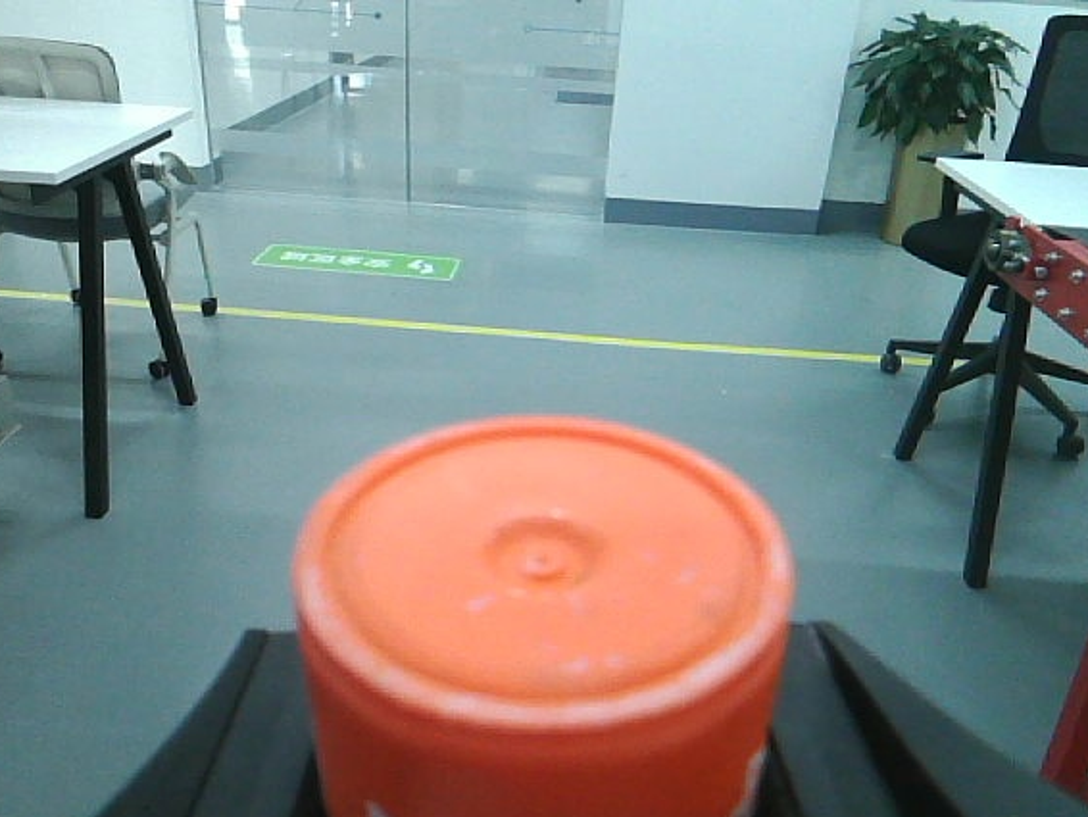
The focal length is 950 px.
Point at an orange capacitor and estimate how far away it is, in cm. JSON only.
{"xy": [543, 596], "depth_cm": 7.8}
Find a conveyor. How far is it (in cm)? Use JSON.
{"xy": [1069, 287], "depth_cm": 120.1}
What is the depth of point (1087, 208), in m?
1.665
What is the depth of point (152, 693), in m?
1.569
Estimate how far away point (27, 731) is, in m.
1.489
